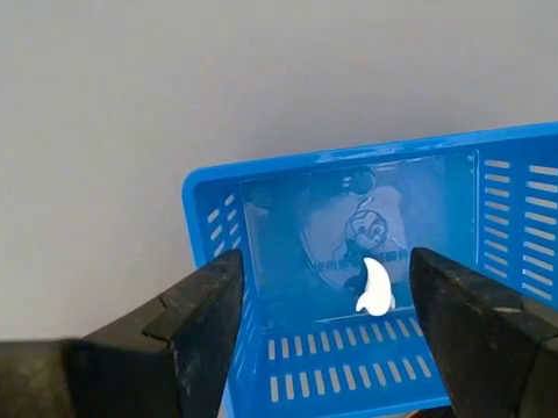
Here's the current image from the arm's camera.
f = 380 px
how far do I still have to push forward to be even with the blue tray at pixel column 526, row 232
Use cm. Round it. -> about 6 centimetres
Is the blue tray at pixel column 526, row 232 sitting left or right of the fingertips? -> right
